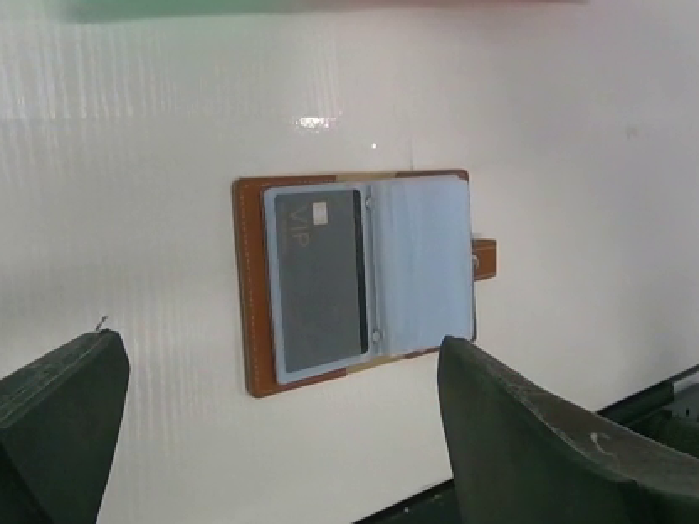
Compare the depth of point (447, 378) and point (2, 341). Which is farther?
Point (2, 341)
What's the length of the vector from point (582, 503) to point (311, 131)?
10.7 in
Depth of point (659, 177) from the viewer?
21.5 in
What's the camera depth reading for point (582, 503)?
2.9 in
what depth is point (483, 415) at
4.4 in
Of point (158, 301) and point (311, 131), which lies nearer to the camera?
Point (158, 301)
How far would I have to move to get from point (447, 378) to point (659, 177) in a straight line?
18.7 in
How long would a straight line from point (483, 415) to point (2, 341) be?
7.9 in
